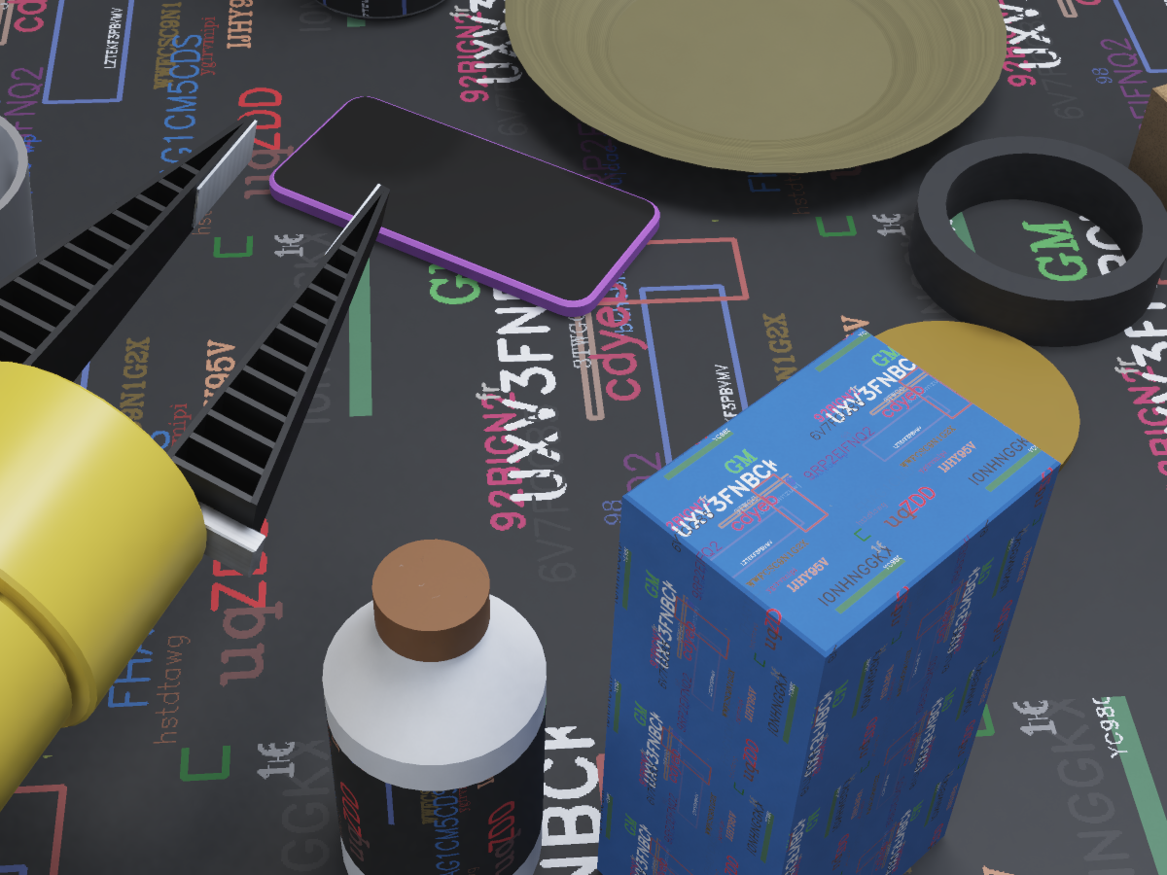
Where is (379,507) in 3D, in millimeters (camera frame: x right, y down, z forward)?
(-71, 24, 671)

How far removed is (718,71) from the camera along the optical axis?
842mm

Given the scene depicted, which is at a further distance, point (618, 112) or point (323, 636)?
point (618, 112)

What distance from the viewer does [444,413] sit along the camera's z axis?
2.306 feet

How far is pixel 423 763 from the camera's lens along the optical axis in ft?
1.64

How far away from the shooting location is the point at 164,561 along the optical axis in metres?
0.46

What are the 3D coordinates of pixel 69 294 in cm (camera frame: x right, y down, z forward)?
(-13.5, -3.8, 51.0)

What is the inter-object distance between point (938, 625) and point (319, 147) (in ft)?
1.35

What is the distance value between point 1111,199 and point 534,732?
1.247 feet

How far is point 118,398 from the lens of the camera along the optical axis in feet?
2.31

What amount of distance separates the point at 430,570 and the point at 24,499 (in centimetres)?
10.7

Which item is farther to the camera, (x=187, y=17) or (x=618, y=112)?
(x=187, y=17)

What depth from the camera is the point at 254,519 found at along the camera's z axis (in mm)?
483

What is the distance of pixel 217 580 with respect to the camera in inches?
25.47

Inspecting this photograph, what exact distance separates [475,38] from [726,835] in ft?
1.52

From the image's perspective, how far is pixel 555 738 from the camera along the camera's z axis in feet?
2.00
